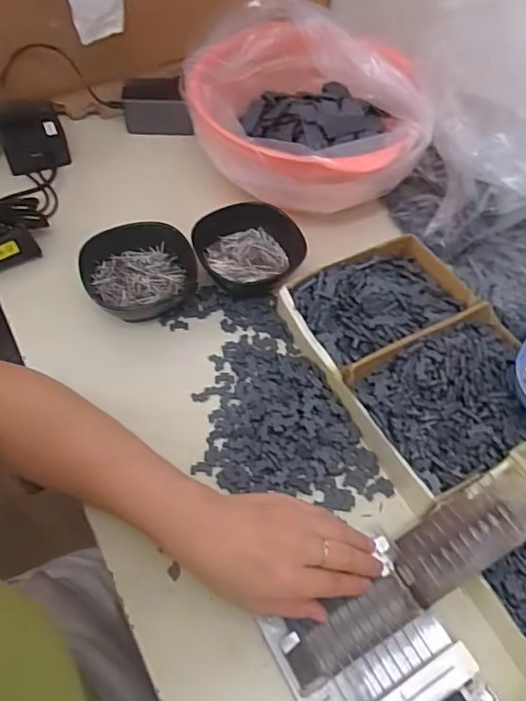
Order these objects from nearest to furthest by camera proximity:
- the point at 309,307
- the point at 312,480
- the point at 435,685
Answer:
the point at 435,685 < the point at 312,480 < the point at 309,307

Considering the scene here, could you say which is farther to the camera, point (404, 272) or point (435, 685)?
point (404, 272)

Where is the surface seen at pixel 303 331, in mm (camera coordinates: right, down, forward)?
(38, -18, 515)

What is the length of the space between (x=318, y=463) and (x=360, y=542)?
85 mm

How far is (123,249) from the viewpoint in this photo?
56.4 centimetres

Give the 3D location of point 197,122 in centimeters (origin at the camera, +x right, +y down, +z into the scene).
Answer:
(-7.1, -24.7, 60.0)

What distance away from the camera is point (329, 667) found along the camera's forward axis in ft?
1.215

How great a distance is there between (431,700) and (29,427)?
33.2 centimetres

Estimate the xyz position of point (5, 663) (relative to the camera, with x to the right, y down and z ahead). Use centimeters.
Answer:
(-13.9, 16.9, 30.0)

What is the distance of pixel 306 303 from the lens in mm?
524

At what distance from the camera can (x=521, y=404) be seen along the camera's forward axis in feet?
1.512

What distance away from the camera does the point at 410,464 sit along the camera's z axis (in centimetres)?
43.4

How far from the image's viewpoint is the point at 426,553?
0.399m

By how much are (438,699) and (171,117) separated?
0.657m

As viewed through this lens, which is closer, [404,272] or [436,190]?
[404,272]

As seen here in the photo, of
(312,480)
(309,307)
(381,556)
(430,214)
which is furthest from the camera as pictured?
(430,214)

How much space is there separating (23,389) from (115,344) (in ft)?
0.471

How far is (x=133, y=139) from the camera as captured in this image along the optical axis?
0.719 meters

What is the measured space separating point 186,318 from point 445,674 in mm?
367

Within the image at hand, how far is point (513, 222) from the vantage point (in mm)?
554

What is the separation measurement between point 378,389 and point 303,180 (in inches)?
9.02

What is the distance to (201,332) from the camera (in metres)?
0.549

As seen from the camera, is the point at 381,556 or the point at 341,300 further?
the point at 341,300
